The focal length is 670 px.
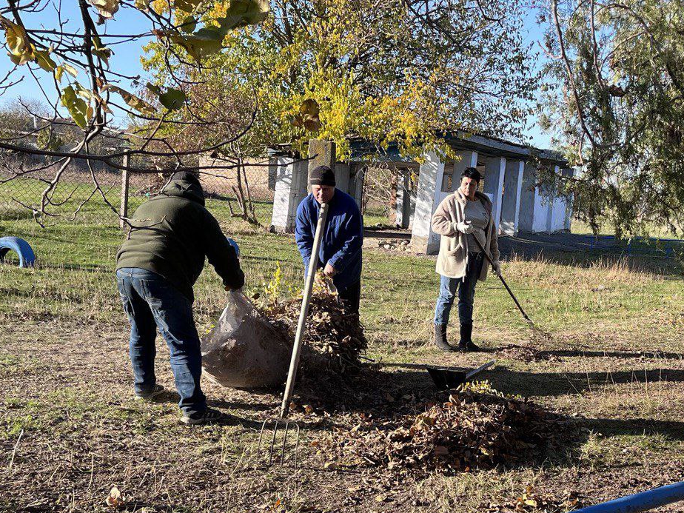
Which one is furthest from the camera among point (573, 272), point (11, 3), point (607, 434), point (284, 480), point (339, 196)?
point (573, 272)

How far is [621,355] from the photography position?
291 inches

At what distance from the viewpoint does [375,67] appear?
17721 mm

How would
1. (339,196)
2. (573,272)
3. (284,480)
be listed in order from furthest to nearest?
(573,272), (339,196), (284,480)

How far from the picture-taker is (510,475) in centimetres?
398

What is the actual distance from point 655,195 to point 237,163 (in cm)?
512

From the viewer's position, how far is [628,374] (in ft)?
21.2

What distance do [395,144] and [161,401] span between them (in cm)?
1437

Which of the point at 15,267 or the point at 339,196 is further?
the point at 15,267

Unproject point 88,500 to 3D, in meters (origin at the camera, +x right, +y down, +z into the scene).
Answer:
(-1.30, 1.25, 3.46)

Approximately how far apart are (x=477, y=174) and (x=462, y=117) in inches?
423

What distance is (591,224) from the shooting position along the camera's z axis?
631cm

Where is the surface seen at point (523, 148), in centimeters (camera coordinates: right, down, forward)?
(590, -351, 2143)

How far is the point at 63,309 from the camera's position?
755 cm

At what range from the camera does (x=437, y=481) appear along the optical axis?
12.9 feet

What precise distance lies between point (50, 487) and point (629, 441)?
145 inches

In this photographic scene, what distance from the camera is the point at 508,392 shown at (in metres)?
5.68

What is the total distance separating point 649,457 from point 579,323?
524 cm

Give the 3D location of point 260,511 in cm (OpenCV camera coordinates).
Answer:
(-42, 131, 347)

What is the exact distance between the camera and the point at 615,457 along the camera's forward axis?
14.2 ft

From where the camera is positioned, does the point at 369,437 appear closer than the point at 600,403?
Yes

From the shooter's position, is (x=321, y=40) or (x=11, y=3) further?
(x=321, y=40)

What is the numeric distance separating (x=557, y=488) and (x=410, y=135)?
38.2 feet
